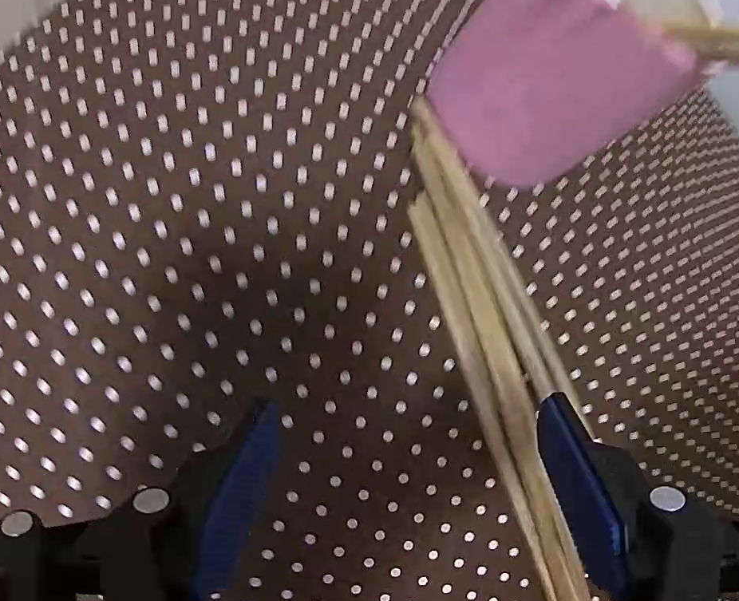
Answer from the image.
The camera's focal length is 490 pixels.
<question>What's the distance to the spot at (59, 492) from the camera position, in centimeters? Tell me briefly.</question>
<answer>From the viewpoint of this photo, the spot at (59, 492) is 13.4 centimeters away.</answer>
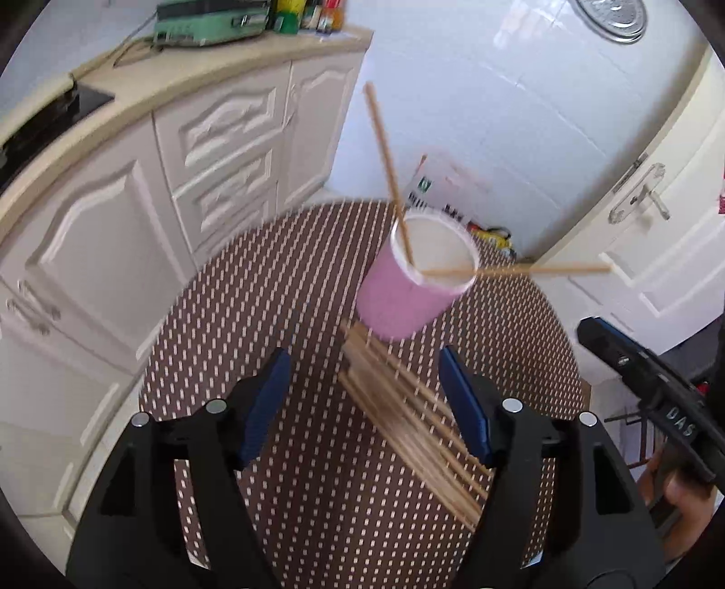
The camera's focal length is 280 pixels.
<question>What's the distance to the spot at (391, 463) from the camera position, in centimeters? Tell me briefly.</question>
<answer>From the viewpoint of this photo, the spot at (391, 463) is 21.6 centimeters away.</answer>
